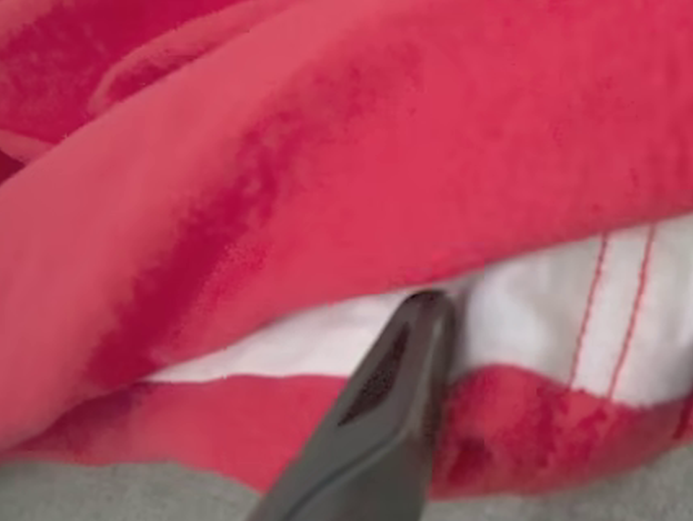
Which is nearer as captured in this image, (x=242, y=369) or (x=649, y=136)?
(x=649, y=136)

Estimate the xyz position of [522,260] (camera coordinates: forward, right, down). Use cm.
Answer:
(10.4, 2.2, 0.0)

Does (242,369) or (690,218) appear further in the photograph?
(242,369)

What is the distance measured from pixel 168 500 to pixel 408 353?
0.098 metres

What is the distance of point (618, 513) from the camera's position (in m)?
0.112

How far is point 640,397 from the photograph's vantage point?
0.316 feet

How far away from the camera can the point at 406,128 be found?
109 mm

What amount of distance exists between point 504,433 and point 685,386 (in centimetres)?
2.5

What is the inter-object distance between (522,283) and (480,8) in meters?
0.035

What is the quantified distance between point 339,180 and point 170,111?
0.119 ft

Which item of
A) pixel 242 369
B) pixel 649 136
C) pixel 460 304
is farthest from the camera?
pixel 242 369

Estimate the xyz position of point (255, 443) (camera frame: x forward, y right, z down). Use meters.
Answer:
(0.143, -0.014, 0.030)

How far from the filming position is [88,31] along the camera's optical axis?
19.3 cm

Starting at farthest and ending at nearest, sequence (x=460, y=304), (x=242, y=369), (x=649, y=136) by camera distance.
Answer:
1. (x=242, y=369)
2. (x=460, y=304)
3. (x=649, y=136)

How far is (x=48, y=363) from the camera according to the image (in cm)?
15.8

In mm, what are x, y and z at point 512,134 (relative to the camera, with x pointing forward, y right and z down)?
(98, 20, -16)

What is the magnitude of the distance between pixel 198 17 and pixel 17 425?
87 millimetres

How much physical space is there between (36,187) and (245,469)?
67 millimetres

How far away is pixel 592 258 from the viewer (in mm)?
99

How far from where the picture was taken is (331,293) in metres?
0.122

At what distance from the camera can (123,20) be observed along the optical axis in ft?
0.620

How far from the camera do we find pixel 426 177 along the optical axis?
0.107 m
